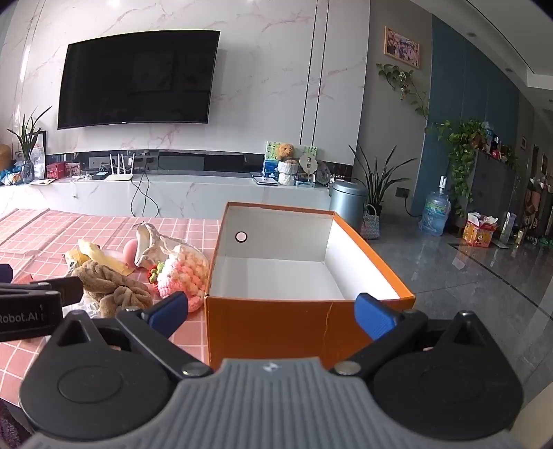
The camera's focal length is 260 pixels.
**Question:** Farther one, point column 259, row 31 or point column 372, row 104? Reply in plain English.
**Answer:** Between point column 259, row 31 and point column 372, row 104, the object deeper in the scene is point column 372, row 104.

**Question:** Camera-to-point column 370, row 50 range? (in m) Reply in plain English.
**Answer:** Point column 370, row 50 lies at roughly 1.69 meters from the camera.

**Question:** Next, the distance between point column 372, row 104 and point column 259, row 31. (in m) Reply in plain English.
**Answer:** The straight-line distance between point column 372, row 104 and point column 259, row 31 is 1.10 meters.

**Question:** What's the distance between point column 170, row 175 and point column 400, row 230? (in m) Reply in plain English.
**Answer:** Going straight from point column 170, row 175 to point column 400, row 230 covers 1.98 meters.

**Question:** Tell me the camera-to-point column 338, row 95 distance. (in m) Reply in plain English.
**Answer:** Looking through the camera, point column 338, row 95 is about 1.79 meters away.

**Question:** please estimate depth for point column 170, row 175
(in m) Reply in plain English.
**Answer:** In this image, the depth of point column 170, row 175 is roughly 1.68 meters.

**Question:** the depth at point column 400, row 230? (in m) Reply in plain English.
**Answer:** Along the camera's viewing axis, point column 400, row 230 is 2.18 meters out.

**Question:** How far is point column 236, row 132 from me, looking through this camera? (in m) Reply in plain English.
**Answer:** In camera coordinates, point column 236, row 132 has a depth of 1.76 meters.

